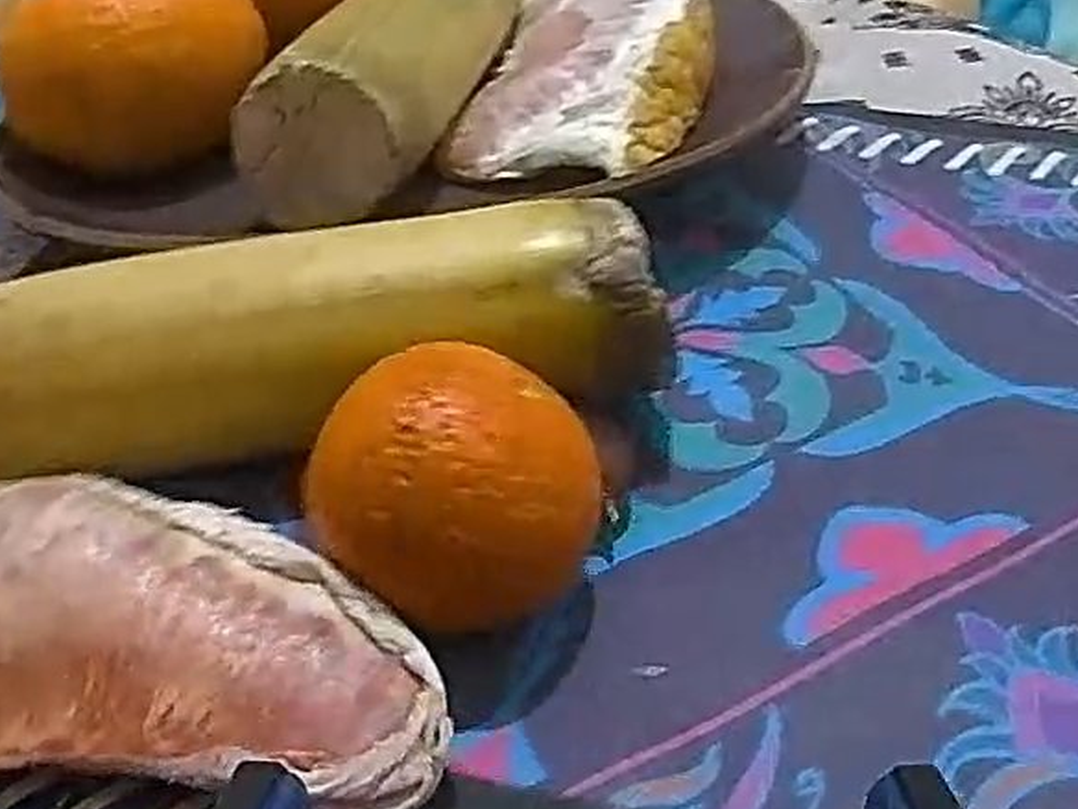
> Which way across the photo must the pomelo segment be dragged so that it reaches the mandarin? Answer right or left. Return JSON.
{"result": "right"}
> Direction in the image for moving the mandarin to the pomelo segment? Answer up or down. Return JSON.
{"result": "down"}
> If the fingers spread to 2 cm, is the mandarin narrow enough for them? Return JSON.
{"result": false}
